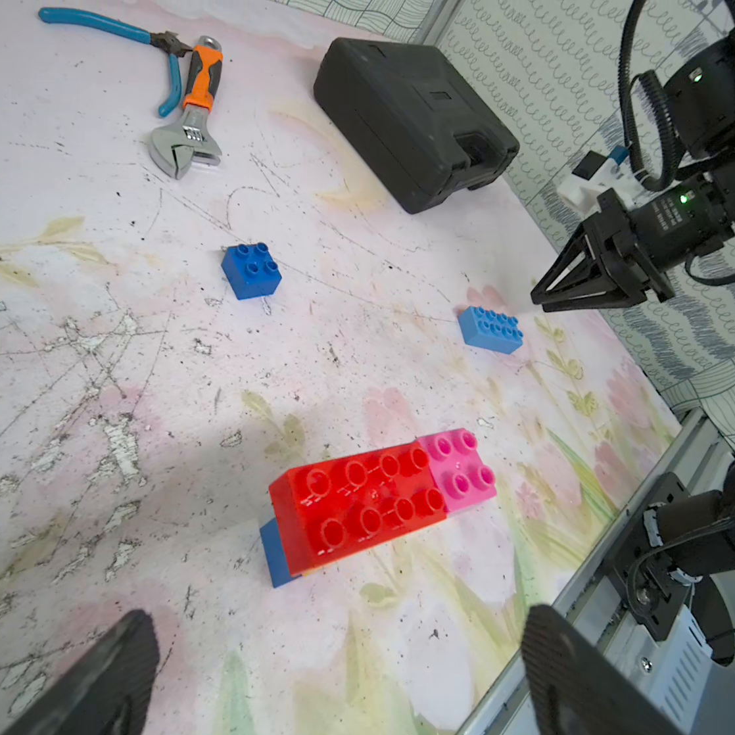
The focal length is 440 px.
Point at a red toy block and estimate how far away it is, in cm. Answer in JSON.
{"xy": [351, 501], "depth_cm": 16.0}
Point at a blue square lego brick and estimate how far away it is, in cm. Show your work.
Position in the image: (250, 269)
Endpoints: (229, 280), (273, 259)
Size in the image = sqrt((273 - 229)^2 + (280 - 259)^2) = 49 px
True size ≈ 3.5 cm
Distance = focal length * true size / size in the image = 440 * 3.5 / 49 = 31.4 cm
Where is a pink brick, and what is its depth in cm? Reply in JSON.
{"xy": [461, 474], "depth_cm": 18.4}
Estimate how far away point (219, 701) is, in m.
0.211
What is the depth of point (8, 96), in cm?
30.9
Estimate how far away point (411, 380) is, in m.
0.377
